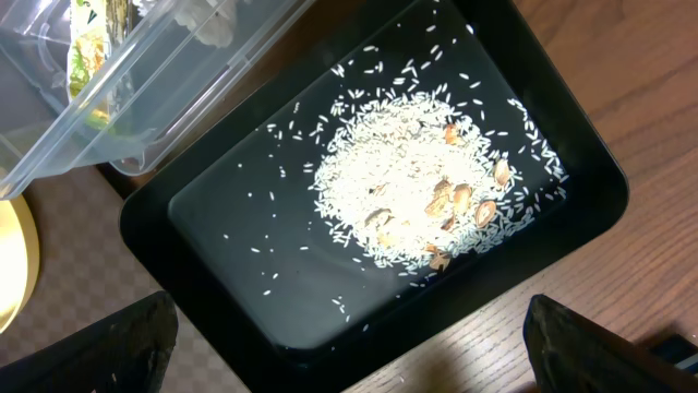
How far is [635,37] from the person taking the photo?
21.8 centimetres

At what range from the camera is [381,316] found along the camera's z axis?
262mm

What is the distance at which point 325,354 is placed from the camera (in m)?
0.271

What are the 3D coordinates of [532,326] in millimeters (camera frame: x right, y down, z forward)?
(48, 34, 90)

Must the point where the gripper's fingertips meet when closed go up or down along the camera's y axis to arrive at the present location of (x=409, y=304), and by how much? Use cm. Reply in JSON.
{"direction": "down", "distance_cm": 4.4}

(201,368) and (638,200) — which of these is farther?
(201,368)

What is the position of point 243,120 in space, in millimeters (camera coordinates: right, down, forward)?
(-67, -49, 232)

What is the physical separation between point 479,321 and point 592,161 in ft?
0.438

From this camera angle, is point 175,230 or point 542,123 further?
point 175,230

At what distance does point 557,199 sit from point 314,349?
0.678 ft

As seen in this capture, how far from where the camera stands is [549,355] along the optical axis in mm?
81

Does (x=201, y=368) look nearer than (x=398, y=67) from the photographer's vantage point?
No

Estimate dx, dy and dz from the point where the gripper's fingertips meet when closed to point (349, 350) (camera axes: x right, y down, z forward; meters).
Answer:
(0.003, 0.081, 0.168)

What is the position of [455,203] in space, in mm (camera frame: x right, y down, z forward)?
(75, 6, 242)

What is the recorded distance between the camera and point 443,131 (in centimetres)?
23.4

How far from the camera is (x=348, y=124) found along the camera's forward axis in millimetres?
239

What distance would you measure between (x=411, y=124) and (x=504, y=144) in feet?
0.206

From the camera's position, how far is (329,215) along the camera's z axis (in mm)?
251

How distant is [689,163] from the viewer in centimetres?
22.9

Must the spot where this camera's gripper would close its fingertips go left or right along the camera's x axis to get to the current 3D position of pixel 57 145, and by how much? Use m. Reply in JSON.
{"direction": "left", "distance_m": 0.125}

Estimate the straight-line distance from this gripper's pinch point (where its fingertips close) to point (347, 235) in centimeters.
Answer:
15.8

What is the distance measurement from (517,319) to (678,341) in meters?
0.112

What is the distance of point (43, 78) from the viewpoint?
24.6 cm

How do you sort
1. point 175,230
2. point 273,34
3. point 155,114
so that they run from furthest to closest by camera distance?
point 175,230
point 273,34
point 155,114

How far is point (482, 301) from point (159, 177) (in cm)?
22.2

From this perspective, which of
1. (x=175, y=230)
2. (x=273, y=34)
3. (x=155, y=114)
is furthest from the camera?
(x=175, y=230)

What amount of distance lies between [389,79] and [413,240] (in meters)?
0.111
